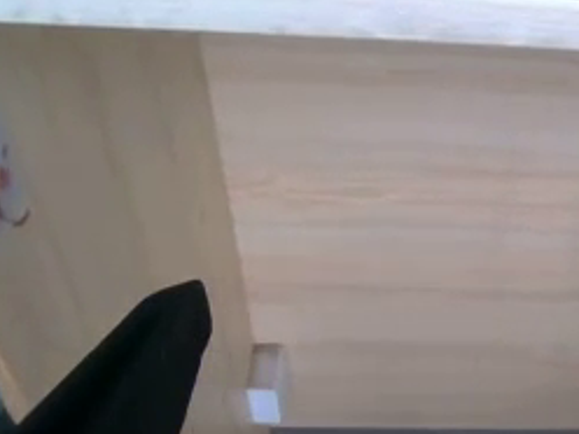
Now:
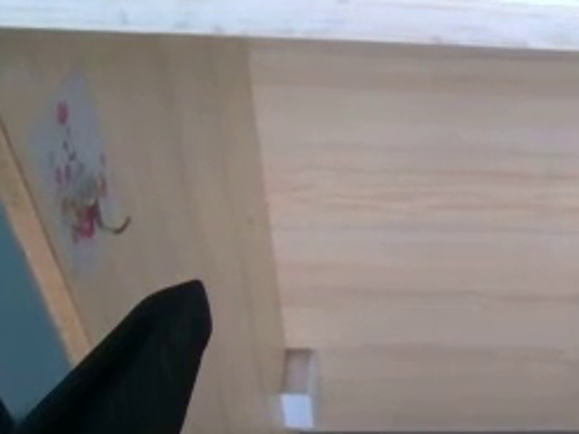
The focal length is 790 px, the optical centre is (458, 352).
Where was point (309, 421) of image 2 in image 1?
[276, 416]
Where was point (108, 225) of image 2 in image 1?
[9, 217]
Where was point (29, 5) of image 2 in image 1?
out of view
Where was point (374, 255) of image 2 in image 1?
[337, 251]
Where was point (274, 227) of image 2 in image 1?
[235, 222]
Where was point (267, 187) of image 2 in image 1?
[226, 182]
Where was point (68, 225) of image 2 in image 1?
out of view
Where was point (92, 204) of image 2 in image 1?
out of view
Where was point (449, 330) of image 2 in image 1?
[415, 326]
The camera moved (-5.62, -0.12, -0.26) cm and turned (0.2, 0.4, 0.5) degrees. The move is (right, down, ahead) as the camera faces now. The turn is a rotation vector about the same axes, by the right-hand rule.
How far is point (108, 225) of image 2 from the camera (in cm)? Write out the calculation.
Match in image 1: (9, 217)
Lens distortion: small
With the camera's turn undone = (9, 217) rotated by (-0.2, -0.4, -0.5) degrees = (1, 223)
Parallax in x = 1 - 108 = -107 px
Pixels from centre = 1 - 458 = -457 px
Depth = (focal length × move right - pixels from centre × move ahead) / parallax = (790 × (-5.62) - (-457) × (-0.26)) / (-107) = (-4439.8 - 118.82) / (-107) = -4558.62 / (-107) = 42.6 cm
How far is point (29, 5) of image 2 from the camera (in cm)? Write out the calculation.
Match in image 1: out of view, so can't triangulate
Estimated depth ≈ 26.0 cm
